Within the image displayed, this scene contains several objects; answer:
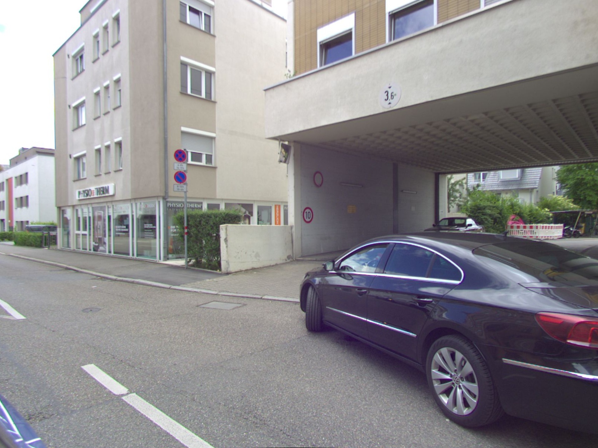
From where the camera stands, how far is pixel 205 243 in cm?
1189

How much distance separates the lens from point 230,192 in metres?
16.7

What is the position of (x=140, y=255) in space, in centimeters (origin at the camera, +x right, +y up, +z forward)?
(-708, -139, 1664)

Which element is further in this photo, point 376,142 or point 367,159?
point 367,159

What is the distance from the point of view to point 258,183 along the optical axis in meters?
17.9

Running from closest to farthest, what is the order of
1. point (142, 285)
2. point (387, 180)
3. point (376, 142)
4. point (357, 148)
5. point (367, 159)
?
point (142, 285)
point (376, 142)
point (357, 148)
point (367, 159)
point (387, 180)

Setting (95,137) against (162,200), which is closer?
(162,200)

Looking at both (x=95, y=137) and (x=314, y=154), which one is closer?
(x=314, y=154)

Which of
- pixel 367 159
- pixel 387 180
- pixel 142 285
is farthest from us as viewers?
pixel 387 180

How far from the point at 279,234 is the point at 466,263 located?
9.41 m

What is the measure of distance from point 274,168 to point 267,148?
3.39ft

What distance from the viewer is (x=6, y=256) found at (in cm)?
2133

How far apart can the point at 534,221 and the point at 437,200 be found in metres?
14.9

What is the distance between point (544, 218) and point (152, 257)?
102 feet

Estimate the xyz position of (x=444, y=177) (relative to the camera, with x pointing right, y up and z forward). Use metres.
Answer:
(8.65, 2.67, 22.24)

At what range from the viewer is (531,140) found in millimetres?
13123

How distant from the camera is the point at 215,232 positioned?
36.3 feet

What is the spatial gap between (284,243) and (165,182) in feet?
18.2

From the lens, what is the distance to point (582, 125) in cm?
1113

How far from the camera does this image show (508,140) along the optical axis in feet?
42.5

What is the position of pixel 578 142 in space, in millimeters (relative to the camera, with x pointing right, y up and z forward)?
(9978, 2839, 13322)

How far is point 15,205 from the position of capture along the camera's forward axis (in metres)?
50.4

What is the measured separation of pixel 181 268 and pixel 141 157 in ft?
18.4
